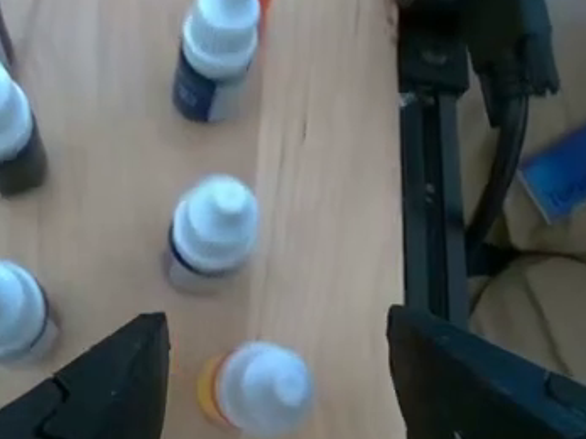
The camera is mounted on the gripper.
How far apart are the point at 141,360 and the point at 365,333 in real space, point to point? 3.2 inches
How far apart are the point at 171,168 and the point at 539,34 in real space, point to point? 4.0 inches
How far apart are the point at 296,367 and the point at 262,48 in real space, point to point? 4.2 inches
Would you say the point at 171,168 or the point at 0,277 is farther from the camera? the point at 171,168
